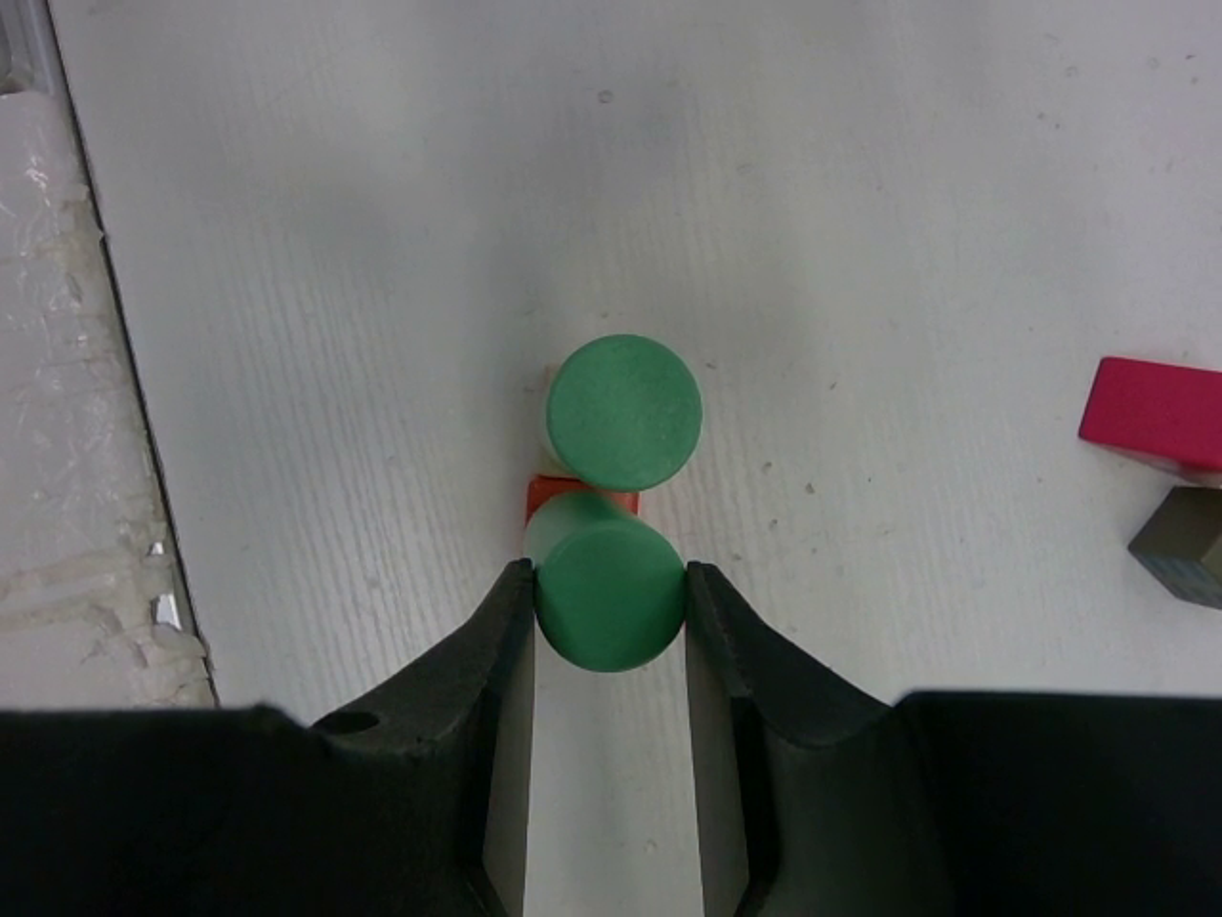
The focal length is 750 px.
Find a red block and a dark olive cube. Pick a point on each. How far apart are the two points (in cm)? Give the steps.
Red block: at (1156, 411), depth ≈ 23.5 cm
Dark olive cube: at (1177, 545), depth ≈ 23.6 cm
Gap in the image plane ≈ 4.3 cm
Depth gap = 23.6 - 23.5 = 0.1 cm
Total distance = √(gap in the image plane² + depth gap²) = √(4.3² + 0.1²) = 4.3 cm
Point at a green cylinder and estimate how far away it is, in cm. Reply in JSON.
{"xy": [608, 593], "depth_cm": 13.9}
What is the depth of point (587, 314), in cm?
22.3
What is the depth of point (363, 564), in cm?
21.7
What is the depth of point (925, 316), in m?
0.24
